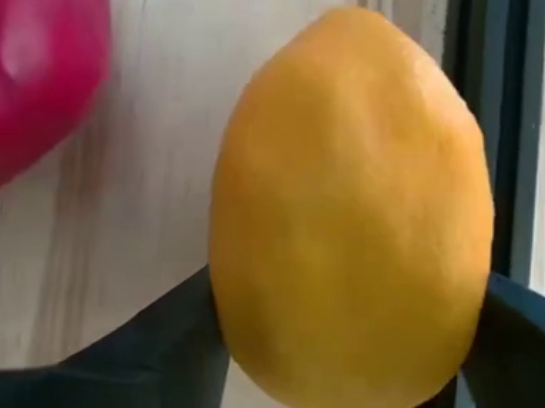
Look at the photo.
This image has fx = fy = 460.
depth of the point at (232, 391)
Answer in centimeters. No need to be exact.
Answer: 12 cm.
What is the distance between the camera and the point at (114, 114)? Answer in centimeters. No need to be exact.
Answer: 11 cm.
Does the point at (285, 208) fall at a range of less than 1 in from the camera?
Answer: No.
